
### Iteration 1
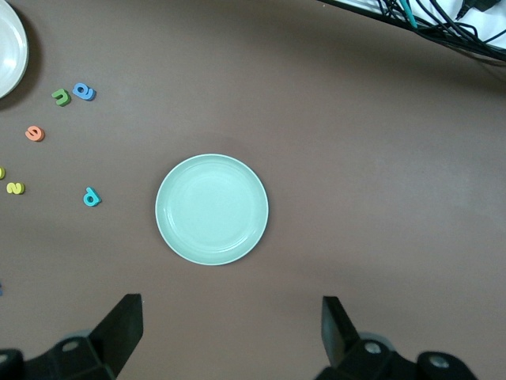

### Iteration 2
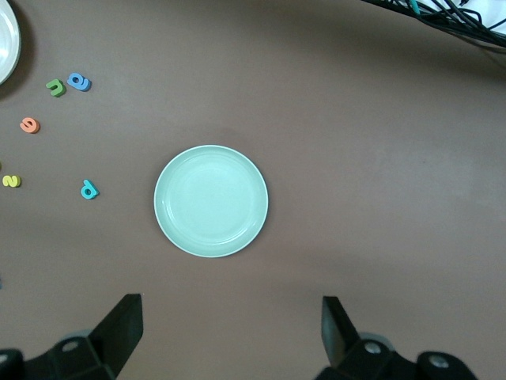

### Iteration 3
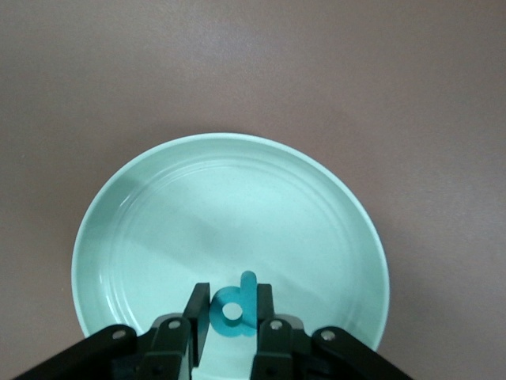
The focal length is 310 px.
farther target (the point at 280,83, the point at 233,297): The point at 280,83
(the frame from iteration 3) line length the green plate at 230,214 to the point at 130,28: 5.4 inches
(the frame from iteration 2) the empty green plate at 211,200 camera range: 21.8 inches
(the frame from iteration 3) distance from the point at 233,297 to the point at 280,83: 5.1 inches
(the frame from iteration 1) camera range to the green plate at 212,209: 22.0 inches
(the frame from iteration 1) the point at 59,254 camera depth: 22.0 inches
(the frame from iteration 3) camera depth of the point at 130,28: 7.7 inches
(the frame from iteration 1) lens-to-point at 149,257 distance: 22.3 inches
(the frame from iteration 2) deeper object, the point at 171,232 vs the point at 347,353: The point at 171,232
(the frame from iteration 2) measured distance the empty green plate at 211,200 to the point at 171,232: 3.6 inches
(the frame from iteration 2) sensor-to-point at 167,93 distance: 21.3 inches
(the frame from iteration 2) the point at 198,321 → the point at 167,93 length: 16.7 inches
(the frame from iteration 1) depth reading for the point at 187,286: 22.5 inches
